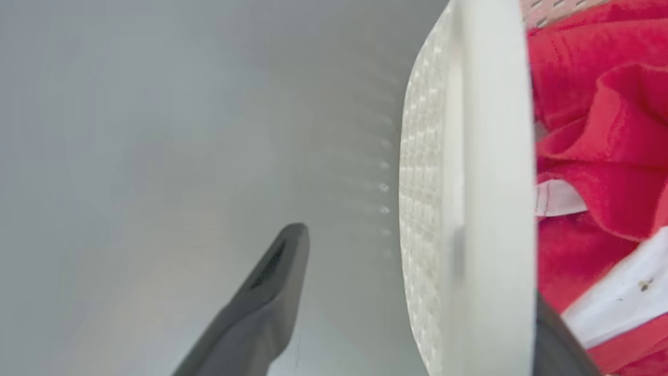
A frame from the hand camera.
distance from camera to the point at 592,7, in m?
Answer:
around 0.18 meters
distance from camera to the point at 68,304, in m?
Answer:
around 0.21 meters
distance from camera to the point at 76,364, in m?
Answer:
around 0.22 meters
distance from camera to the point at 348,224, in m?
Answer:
around 0.23 meters
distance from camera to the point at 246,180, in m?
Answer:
around 0.22 meters
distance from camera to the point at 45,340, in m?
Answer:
around 0.21 meters
